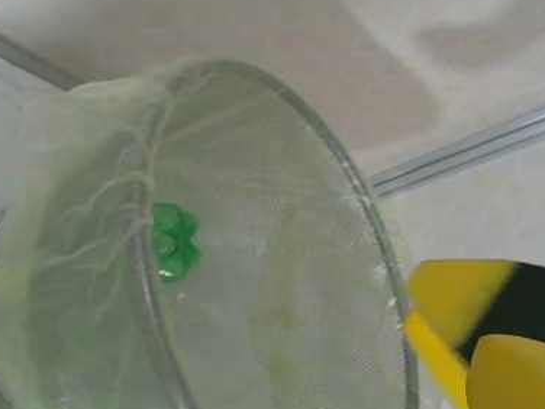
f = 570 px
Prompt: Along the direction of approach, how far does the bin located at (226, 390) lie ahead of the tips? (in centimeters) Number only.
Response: 24.8

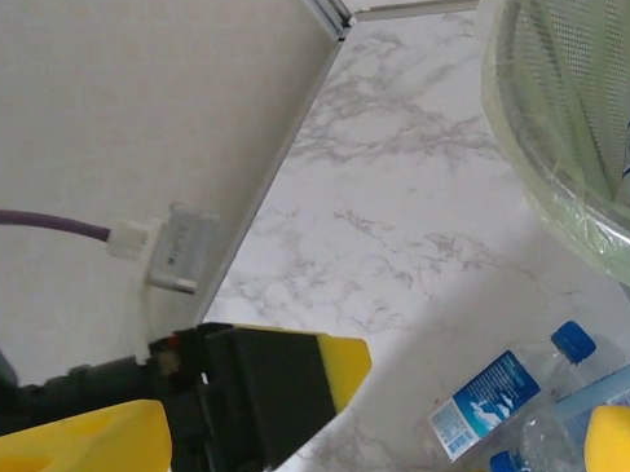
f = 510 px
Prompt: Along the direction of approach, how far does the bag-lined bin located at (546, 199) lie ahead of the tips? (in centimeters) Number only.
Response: 11.8

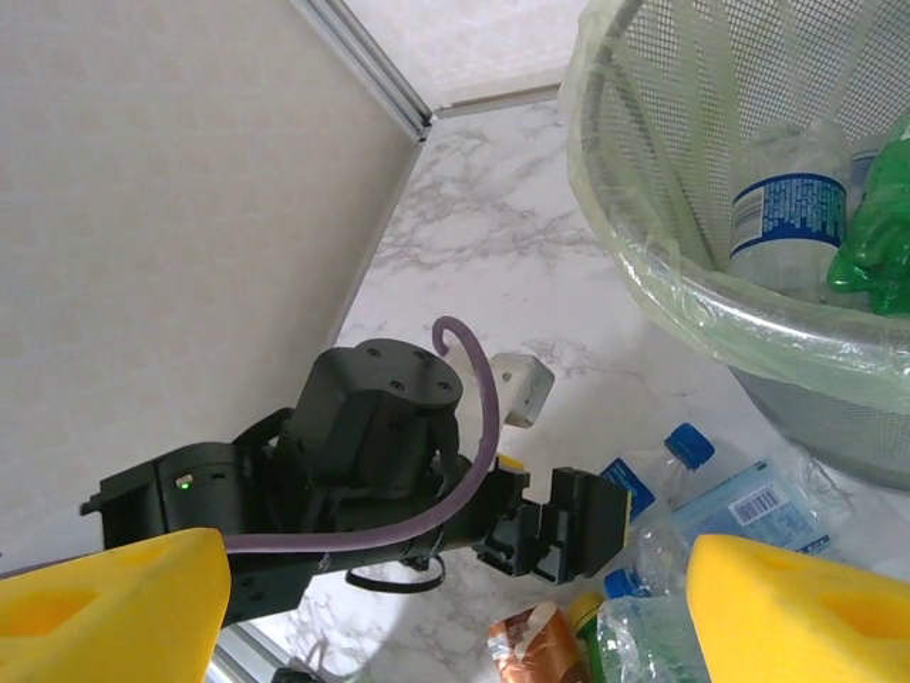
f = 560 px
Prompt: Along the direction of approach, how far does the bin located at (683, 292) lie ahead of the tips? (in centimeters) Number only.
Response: 11.0

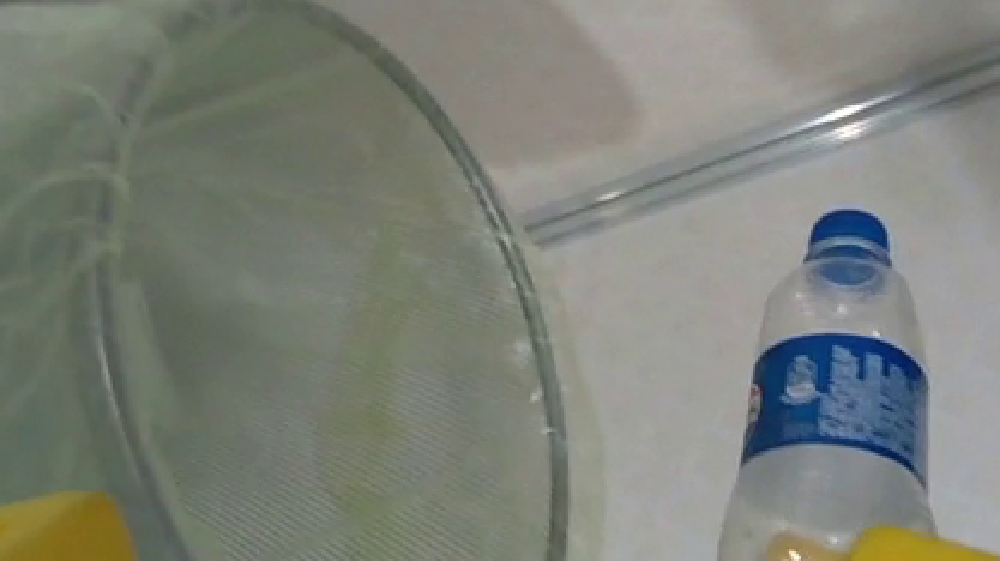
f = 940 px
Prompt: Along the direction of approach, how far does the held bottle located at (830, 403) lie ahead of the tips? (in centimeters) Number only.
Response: 16.1

